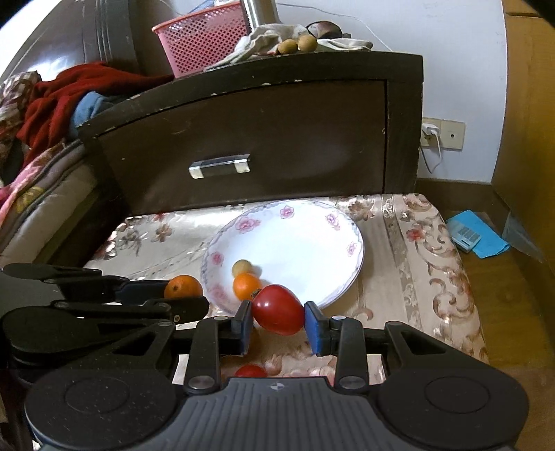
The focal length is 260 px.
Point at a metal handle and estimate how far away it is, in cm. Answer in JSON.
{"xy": [238, 163], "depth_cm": 33.0}
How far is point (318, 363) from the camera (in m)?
0.216
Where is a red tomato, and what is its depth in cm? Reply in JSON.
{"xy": [278, 311], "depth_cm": 13.7}
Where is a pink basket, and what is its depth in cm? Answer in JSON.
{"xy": [195, 41], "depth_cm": 38.8}
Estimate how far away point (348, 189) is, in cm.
35.1
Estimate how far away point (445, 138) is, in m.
0.599
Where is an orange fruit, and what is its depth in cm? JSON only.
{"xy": [182, 285], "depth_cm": 18.0}
